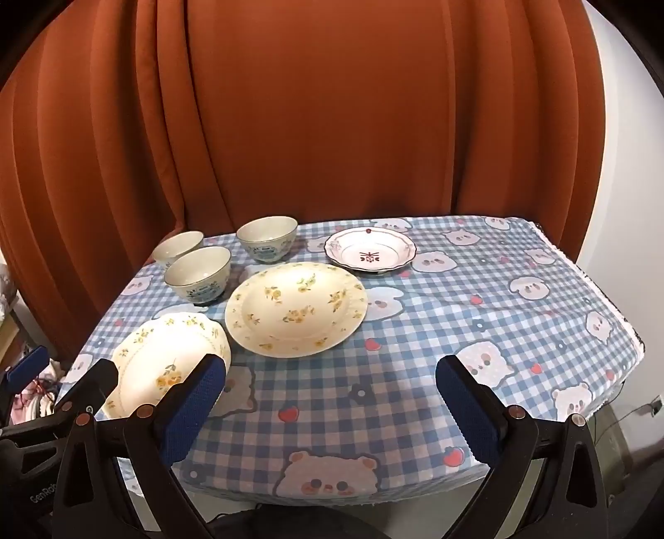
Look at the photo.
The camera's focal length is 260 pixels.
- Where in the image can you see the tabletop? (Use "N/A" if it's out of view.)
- (477, 299)
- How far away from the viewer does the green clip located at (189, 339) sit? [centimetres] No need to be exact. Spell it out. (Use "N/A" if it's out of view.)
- N/A
